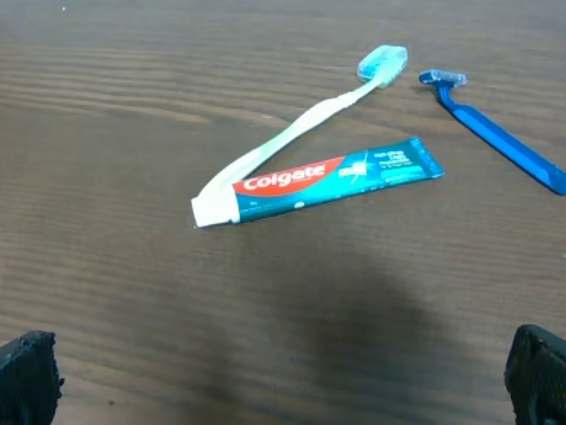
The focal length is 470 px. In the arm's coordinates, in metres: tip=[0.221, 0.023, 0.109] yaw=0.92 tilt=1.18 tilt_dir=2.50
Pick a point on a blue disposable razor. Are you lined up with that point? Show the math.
Blue disposable razor: at (441, 79)
Where the gripper would land, going straight down: below the picture
Gap right in the picture ≈ 0.114 m
Gap up in the picture ≈ 0.233 m
Picture right, in the arm's axes = (cos(yaw), sin(yaw)) = (cos(0.92), sin(0.92)) = (0.606, 0.796)
Picture up, in the arm's axes = (-sin(yaw), cos(yaw)) = (-0.796, 0.606)
Move = gap right × picture right + gap up × picture up = 0.114 × (0.606, 0.796) + 0.233 × (-0.796, 0.606) = (-0.116, 0.232) m
Goal = tip + move = (0.221, 0.023) + (-0.116, 0.232) = (0.105, 0.255) m
Length of the move = √((-0.116)² + 0.232²) = 0.259 m
Lined up (within 0.02 m)? 0.259 ≥ 0.02, so no
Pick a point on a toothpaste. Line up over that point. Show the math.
Toothpaste: at (383, 166)
Where the gripper would land, going straight down: below the picture
Gap right in the picture ≈ 0.063 m
Gap up in the picture ≈ 0.153 m
Picture right, in the arm's axes = (cos(yaw), sin(yaw)) = (cos(0.92), sin(0.92)) = (0.606, 0.796)
Picture up, in the arm's axes = (-sin(yaw), cos(yaw)) = (-0.796, 0.606)
Move = gap right × picture right + gap up × picture up = 0.063 × (0.606, 0.796) + 0.153 × (-0.796, 0.606) = (-0.084, 0.143) m
Goal = tip + move = (0.221, 0.023) + (-0.084, 0.143) = (0.137, 0.166) m
Length of the move = √((-0.084)² + 0.143²) = 0.166 m
Lined up to begin with (within 0.02 m)? 0.166 ≥ 0.02, so no
